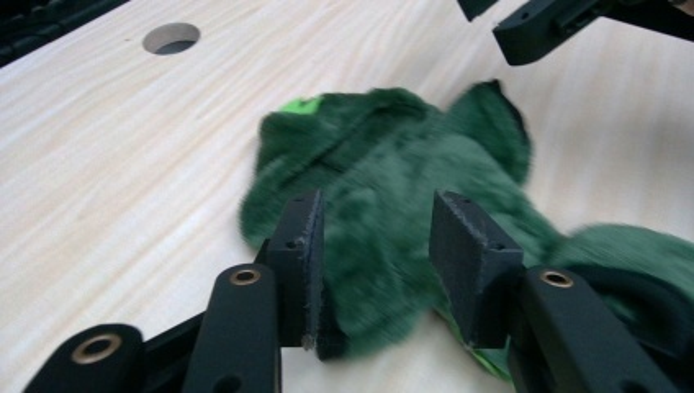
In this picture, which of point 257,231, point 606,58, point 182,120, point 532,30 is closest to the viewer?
point 532,30

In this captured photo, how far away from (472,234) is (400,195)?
0.087 meters

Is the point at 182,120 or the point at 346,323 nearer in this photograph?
the point at 346,323

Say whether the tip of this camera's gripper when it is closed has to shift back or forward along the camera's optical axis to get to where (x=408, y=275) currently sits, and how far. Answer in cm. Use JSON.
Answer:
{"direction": "forward", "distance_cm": 4.0}

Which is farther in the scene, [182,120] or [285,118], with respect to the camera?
[182,120]

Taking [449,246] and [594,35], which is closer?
[449,246]

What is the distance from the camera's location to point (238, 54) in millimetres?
303

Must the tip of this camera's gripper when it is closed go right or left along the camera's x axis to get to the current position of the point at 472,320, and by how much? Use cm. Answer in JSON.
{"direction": "right", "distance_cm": 1.8}

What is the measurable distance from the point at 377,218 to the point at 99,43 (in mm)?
313

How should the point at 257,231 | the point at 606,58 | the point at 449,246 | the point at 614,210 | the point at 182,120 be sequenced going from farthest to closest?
the point at 606,58, the point at 182,120, the point at 614,210, the point at 257,231, the point at 449,246

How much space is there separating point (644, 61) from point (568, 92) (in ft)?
0.287

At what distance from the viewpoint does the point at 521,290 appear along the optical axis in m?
0.070

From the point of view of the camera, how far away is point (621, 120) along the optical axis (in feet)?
0.861

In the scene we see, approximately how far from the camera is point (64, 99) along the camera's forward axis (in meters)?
0.272

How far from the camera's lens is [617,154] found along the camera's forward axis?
24.4 cm

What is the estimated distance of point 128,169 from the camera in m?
0.235

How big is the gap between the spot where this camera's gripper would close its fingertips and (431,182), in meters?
0.064

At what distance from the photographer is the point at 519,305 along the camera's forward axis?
0.234 ft

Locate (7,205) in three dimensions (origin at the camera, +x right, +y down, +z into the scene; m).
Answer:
(-0.210, 0.005, 0.218)

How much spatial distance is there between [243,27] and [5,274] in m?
0.255

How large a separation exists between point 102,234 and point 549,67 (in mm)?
351

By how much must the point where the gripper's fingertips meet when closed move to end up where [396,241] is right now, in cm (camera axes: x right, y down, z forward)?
(1.2, 1.2, 4.4)

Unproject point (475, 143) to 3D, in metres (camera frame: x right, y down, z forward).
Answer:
(0.066, -0.028, 0.184)

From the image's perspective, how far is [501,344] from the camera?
0.079m

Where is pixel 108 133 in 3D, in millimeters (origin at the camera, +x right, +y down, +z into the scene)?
(-171, -45, 252)

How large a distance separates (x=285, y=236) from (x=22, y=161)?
26.1 cm

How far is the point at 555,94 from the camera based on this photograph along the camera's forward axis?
10.95 inches
